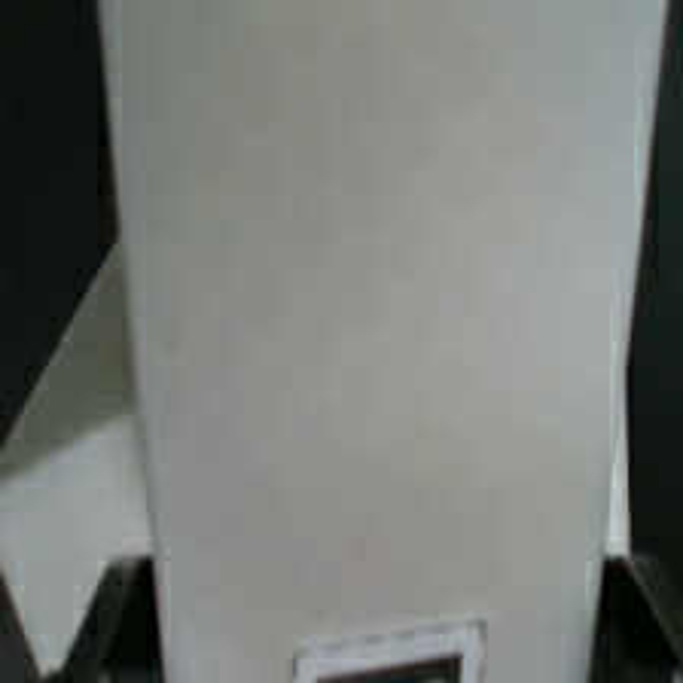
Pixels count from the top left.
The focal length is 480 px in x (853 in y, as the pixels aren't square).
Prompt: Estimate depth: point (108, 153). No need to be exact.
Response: 200 mm

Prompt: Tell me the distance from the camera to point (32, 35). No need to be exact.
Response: 186 mm

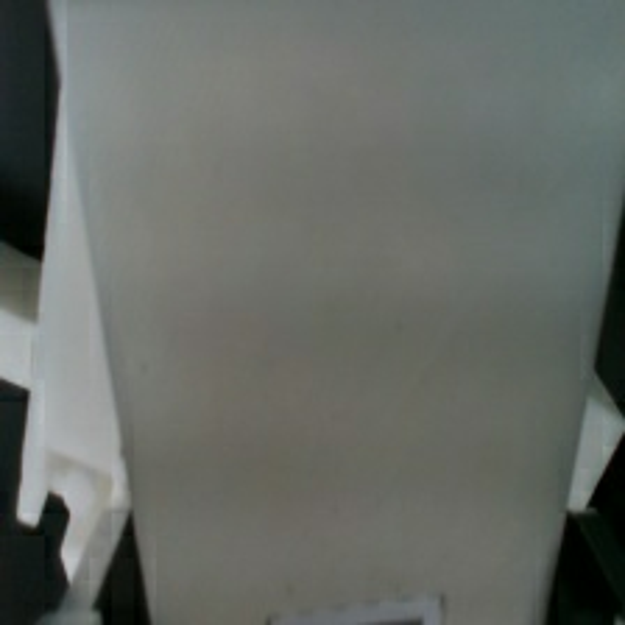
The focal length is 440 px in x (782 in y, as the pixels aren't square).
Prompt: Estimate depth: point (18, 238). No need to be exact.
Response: 208 mm

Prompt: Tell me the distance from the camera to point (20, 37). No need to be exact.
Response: 187 mm

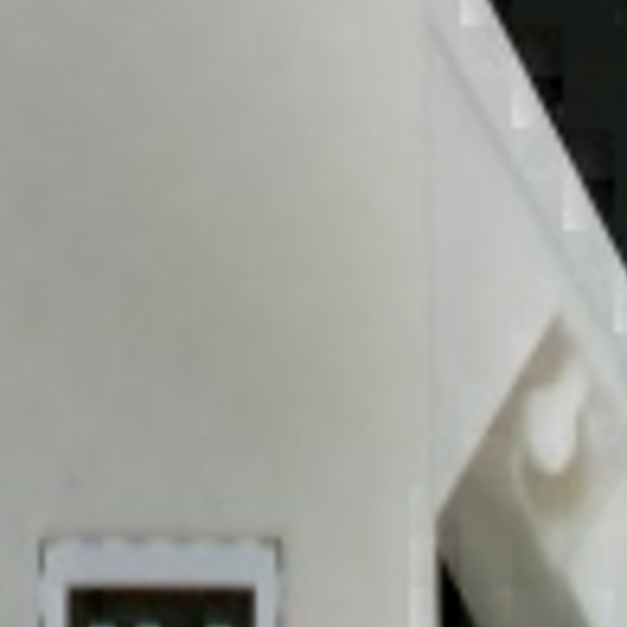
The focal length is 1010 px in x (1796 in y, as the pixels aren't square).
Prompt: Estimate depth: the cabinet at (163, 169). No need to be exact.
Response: 108 mm

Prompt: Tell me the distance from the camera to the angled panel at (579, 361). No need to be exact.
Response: 146 mm

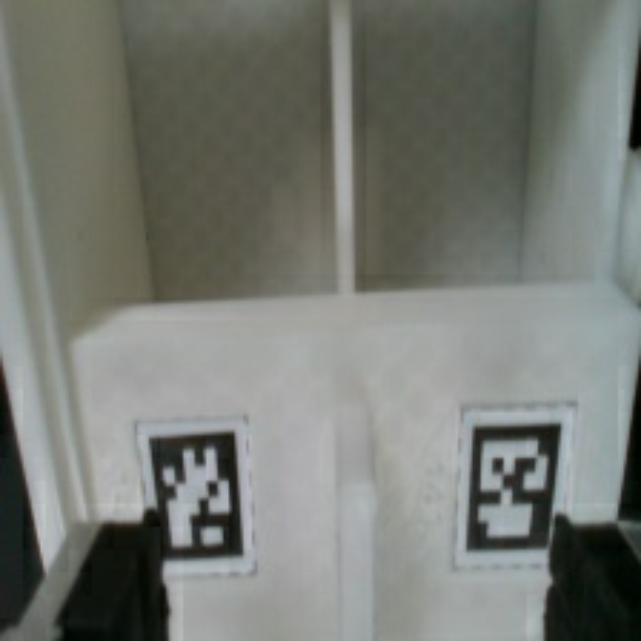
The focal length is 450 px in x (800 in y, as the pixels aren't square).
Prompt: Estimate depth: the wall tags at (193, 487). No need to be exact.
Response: 102 mm

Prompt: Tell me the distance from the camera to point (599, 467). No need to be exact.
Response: 102 mm

